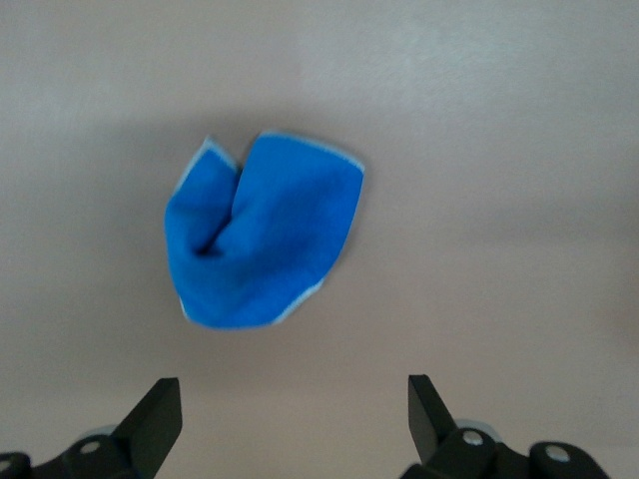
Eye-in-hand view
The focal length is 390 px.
(1) The point at (x=83, y=55): more than 51 centimeters from the lens or not?
Solution: no
(2) The point at (x=5, y=280): more than 92 centimeters from the lens or not?
Solution: no
(3) The point at (x=154, y=57): more than 20 centimeters from the lens or not?
Solution: yes
(4) The point at (x=198, y=372): more than 90 centimeters from the lens or not?
Solution: no
(5) The point at (x=19, y=313): more than 30 centimeters from the lens or not?
Solution: yes
(6) The point at (x=582, y=219): more than 50 centimeters from the lens or not?
Solution: no
(7) Estimate how far from the lens the point at (x=483, y=306) is. Report lengths in cm. Just the number.
Solution: 37.1
